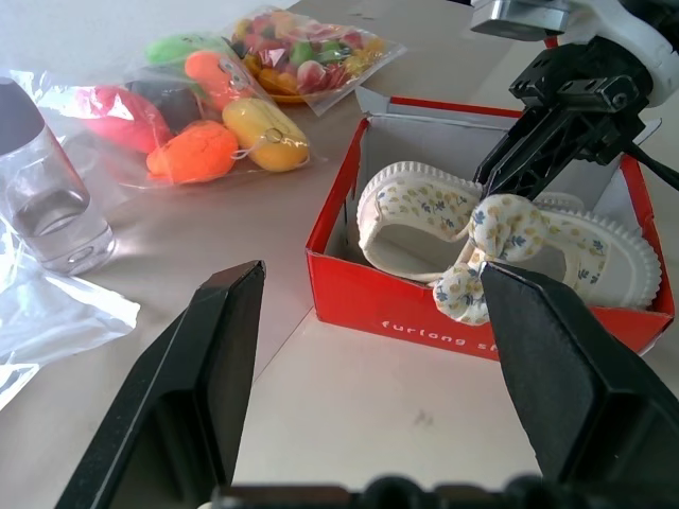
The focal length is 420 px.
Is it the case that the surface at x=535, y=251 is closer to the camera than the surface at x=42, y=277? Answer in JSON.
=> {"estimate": true}
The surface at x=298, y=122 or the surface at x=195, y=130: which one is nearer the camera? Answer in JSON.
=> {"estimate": "surface at x=195, y=130"}
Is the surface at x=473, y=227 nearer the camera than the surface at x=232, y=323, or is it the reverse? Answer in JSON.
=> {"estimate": "surface at x=232, y=323"}
